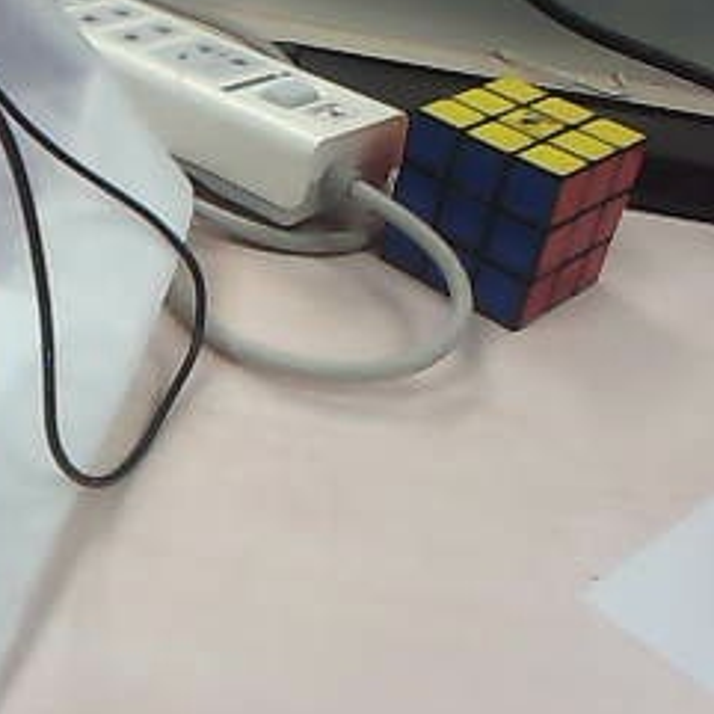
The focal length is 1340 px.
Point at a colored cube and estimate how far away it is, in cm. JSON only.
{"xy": [519, 176], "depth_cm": 41.9}
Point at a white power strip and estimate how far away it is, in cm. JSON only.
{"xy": [262, 131], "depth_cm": 45.0}
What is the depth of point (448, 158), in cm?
43.6
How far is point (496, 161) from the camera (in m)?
0.423
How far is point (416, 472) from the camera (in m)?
0.369
